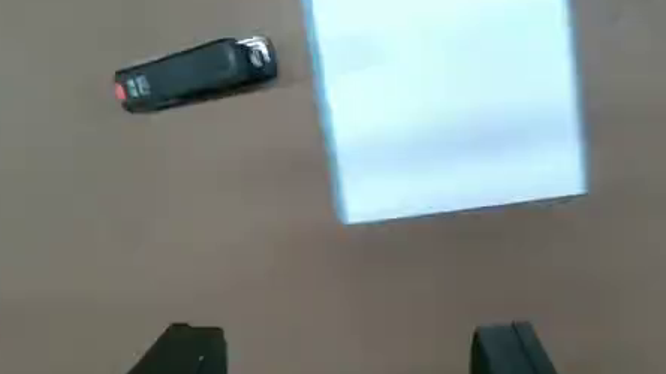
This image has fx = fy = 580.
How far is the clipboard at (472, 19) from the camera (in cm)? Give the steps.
Physical span ≈ 22.0 cm
Opposite edges: (308, 42), (567, 7)
Span in the image = √((567 − 308)² + (42 − 7)²) = 261 px
Distance = focal length × physical span / span in the image = 580 × 22.0 / 261 = 48.9 cm
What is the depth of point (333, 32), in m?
0.494
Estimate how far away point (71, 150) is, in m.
0.528
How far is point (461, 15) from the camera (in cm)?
48.5
